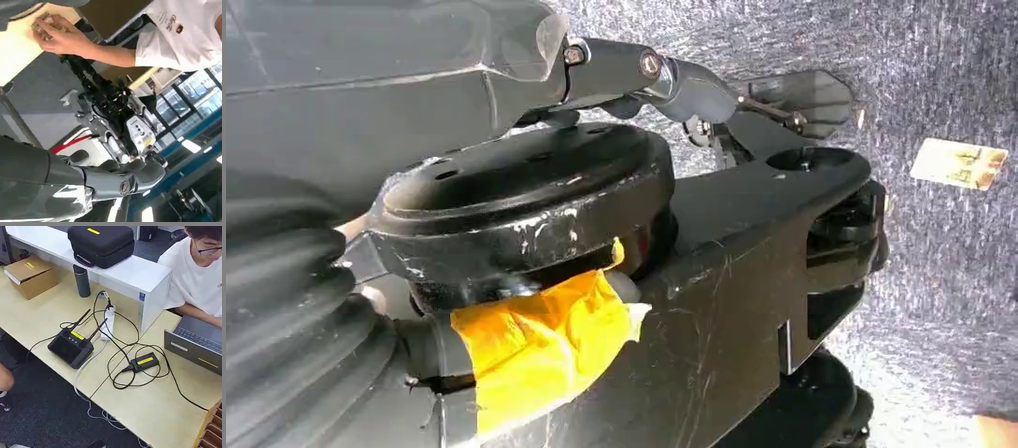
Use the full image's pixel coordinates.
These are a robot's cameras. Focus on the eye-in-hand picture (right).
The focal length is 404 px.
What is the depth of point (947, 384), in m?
0.72
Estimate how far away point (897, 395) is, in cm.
77.4
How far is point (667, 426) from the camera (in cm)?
16.3
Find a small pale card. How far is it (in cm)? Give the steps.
Location: (958, 164)
Edges: (955, 186), (962, 143)
Size in pixels = sqrt((962 - 955)^2 + (186 - 143)^2) = 44 px
Real size ≈ 5.9 cm
Depth = focal length * real size / size in pixels = 404 * 5.9 / 44 = 54.2 cm
